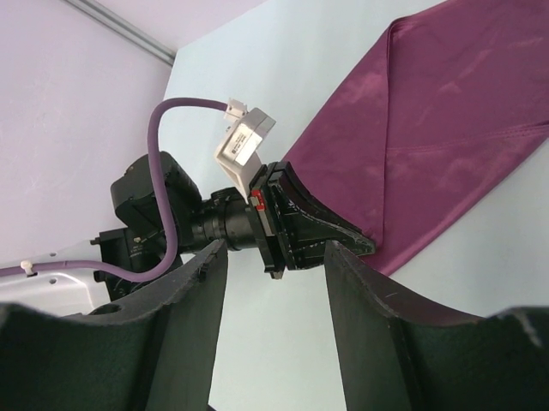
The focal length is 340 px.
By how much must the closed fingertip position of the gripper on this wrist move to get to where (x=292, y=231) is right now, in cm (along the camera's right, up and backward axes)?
(1.5, -0.6, -17.6)

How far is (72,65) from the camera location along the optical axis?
74.9cm

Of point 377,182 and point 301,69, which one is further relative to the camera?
point 301,69

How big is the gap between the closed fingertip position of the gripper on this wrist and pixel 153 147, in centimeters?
17.9

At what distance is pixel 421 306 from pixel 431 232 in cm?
27.0

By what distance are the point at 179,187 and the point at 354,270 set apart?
23.5 cm

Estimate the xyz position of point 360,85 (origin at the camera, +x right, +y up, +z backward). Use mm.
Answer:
(105, 157, -427)

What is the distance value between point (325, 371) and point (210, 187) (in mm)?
374

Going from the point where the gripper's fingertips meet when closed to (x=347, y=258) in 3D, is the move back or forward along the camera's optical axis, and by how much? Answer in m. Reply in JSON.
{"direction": "back", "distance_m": 0.034}

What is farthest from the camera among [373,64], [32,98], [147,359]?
[32,98]

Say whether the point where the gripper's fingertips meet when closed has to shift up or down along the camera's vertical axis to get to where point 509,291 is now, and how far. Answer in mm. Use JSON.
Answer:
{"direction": "down", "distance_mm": 51}

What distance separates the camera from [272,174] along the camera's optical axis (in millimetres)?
316

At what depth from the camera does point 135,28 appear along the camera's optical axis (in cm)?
83.2

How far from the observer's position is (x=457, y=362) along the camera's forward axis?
4.5cm

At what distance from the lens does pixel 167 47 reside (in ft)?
2.920

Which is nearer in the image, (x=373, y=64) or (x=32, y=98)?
(x=373, y=64)

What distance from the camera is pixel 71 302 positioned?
318 mm

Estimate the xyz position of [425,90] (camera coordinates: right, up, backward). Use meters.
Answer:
(0.161, 0.129, -0.364)

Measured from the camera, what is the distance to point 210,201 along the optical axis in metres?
0.343

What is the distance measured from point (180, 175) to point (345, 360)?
9.60 inches

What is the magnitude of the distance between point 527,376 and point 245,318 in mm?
458

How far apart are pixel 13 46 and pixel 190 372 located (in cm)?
86.5

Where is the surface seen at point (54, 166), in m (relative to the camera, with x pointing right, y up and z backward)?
(-0.493, 0.091, -0.730)

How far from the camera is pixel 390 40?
0.415m

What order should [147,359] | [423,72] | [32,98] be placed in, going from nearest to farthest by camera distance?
[147,359], [423,72], [32,98]

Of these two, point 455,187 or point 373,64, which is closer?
point 455,187

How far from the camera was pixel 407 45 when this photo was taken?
1.297 ft
